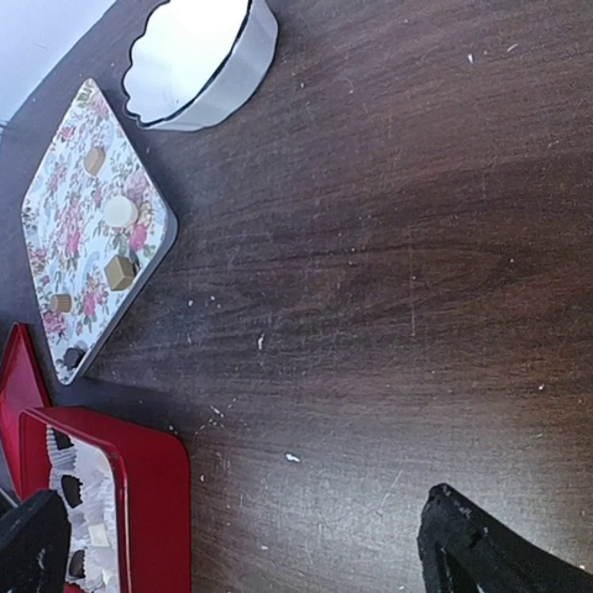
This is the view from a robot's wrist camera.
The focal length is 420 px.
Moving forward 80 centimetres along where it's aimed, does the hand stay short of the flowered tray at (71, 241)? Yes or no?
No
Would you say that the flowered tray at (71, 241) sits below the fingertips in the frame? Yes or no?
No
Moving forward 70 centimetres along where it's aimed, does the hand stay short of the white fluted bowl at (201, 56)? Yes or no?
No
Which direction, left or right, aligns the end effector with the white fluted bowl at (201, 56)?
Left
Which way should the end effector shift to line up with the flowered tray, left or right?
Left
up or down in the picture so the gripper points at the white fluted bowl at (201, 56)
Up
